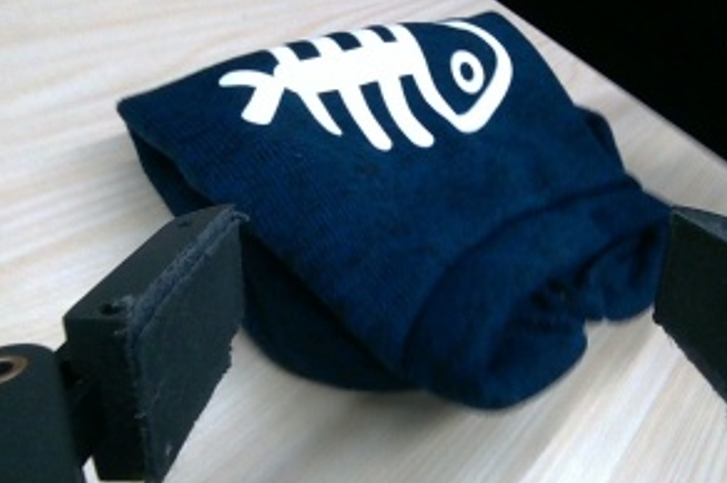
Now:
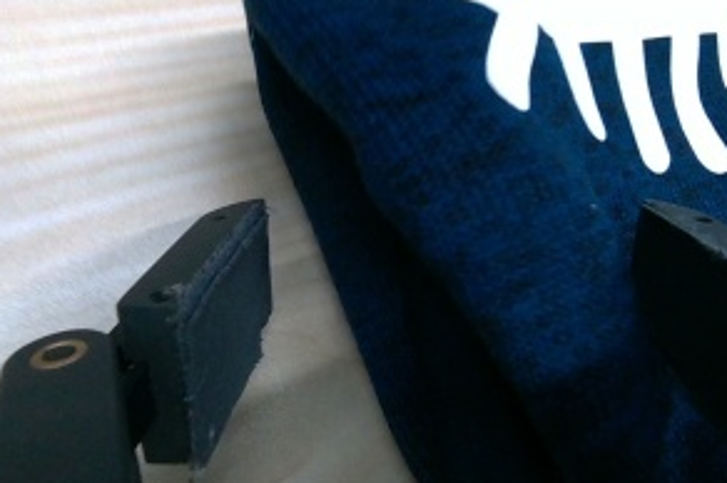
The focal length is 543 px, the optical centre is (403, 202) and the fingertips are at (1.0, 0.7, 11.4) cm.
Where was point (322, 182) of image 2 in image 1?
[183, 202]
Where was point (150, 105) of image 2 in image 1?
[73, 182]
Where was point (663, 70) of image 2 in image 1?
[378, 99]
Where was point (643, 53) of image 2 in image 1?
[361, 92]
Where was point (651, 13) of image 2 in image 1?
[360, 70]
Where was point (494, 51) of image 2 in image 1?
[250, 105]
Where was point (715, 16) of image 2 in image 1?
[408, 65]
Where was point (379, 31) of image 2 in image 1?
[187, 108]
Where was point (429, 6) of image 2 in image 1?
[217, 92]
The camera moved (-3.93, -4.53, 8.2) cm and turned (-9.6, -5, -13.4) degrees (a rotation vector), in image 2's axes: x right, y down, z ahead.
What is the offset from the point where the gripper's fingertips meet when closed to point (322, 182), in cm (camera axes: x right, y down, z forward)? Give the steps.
In image 1: (183, 202)
Lens distortion: small
With the camera's turn undone = (183, 202) rotated by (9.6, 5, 13.4) degrees = (248, 67)
Shift in y = 67 - 182 = -115 px
Pixels from centre = 67 - 202 = -135 px
Depth = (focal length · move down - pixels from centre · move ahead) / shift = (543 · (-4.53) - (-135) · 8.2) / (-115) = (-2459.79 - (-1107)) / (-115) = -1352.79 / (-115) = 11.8 cm
Right of the camera = (x - centre x) · depth / focal length = (322 - 403) · 11.8 / 543 = -1.8 cm
Down from the camera = (y - centre y) · depth / focal length = (182 - 202) · 11.8 / 543 = -0.4 cm
From the fingertips = (right, down, depth) - fingertips = (-1.8, -0.4, 11.8) - (1.0, 0.7, 11.4) = (-2.8, -1.1, 0.4) cm
Would the fingertips close on that exact spot? maybe
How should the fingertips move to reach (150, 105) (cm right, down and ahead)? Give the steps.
In image 1: (73, 182)
Lens distortion: small
With the camera's turn undone = (73, 182) rotated by (9.6, 5, 13.4) degrees = (149, 23)
Shift in y = 23 - 105 = -82 px
Pixels from centre = 23 - 202 = -179 px
Depth = (focal length · move down - pixels from centre · move ahead) / shift = (543 · (-4.53) - (-179) · 8.2) / (-82) = (-2459.79 - (-1467.8)) / (-82) = -991.99 / (-82) = 12.1 cm
Right of the camera = (x - centre x) · depth / focal length = (150 - 403) · 12.1 / 543 = -5.6 cm
Down from the camera = (y - centre y) · depth / focal length = (105 - 202) · 12.1 / 543 = -2.2 cm
From the fingertips = (right, down, depth) - fingertips = (-5.6, -2.2, 12.1) - (1.0, 0.7, 11.4) = (-6.6, -2.9, 0.7) cm
Would the fingertips close on that exact spot? no
